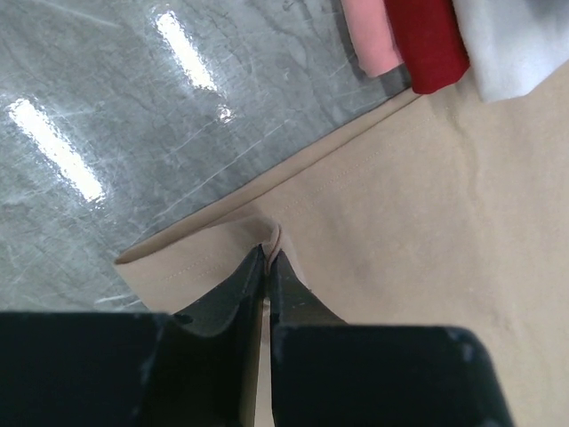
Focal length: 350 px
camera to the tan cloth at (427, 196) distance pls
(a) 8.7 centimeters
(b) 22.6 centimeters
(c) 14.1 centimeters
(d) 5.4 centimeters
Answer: b
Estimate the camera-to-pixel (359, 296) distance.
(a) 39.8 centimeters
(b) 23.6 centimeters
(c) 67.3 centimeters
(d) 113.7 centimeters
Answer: b
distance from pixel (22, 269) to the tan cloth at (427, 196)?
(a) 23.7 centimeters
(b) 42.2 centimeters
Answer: a
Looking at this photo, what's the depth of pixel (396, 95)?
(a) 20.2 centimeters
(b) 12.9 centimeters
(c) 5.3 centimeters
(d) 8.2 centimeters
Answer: a
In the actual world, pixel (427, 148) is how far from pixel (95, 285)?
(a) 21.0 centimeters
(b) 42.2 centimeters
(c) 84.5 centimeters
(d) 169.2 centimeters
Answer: a
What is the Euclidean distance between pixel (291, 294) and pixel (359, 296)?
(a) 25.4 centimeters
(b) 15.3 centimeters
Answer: b
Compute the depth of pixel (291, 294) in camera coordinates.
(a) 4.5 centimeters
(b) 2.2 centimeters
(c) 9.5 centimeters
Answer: c
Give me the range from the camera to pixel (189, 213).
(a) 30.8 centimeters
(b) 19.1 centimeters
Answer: b
